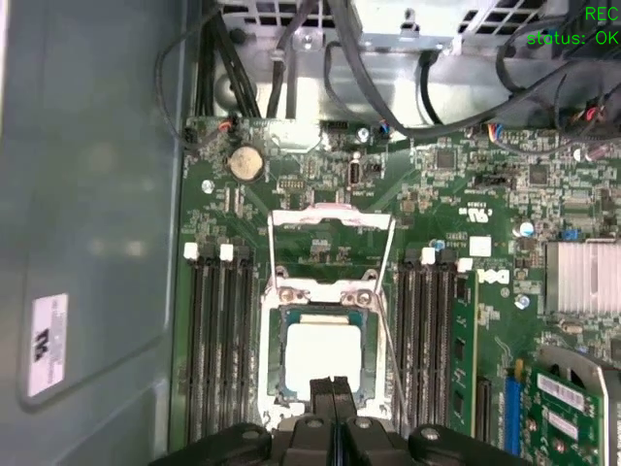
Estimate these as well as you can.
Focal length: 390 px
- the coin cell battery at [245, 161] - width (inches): 0.9
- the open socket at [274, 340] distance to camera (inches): 9.1
